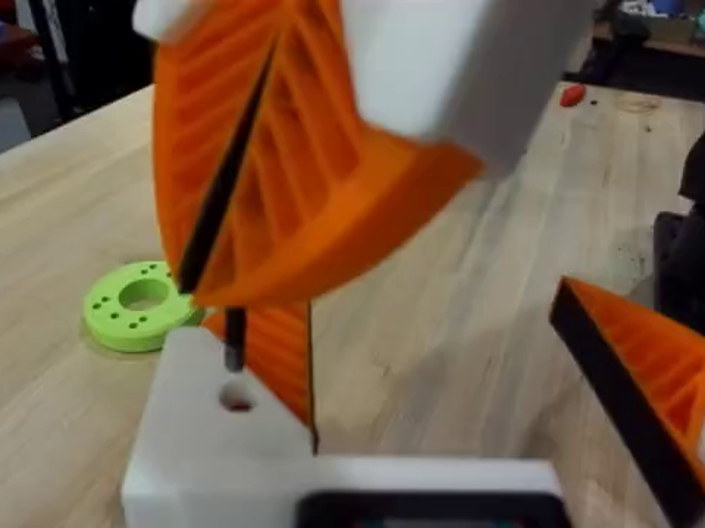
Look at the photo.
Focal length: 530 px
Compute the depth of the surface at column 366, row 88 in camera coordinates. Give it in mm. 92 millimetres from the camera.
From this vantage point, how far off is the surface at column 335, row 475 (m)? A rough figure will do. The depth is 0.09 metres.
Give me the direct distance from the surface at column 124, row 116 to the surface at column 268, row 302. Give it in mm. About 698 millimetres, straight-line.
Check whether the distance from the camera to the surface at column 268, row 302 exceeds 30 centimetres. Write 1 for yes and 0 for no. 0
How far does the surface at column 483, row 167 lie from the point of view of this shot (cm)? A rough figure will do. About 10 centimetres from the camera.
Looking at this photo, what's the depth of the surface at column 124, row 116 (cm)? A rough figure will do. That's 71 centimetres.
